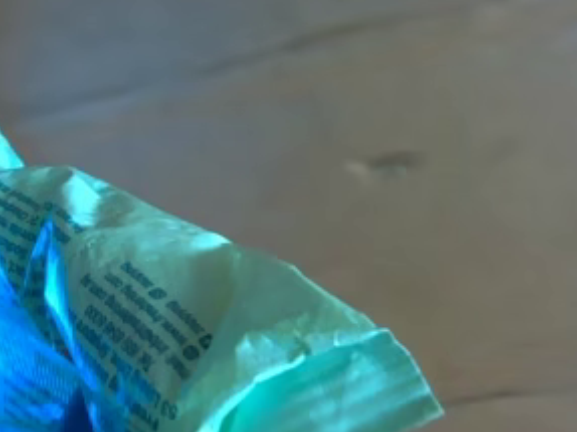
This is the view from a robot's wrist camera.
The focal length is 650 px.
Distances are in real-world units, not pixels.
What distance is there between the point at (417, 179) and the point at (187, 302)? No need to be exact. -> 155 millimetres.
Give me the range from the camera to the point at (163, 77). No need to be exact. -> 208 millimetres.
Which is further off, the point at (527, 65) or the point at (455, 304)? -> The point at (455, 304).
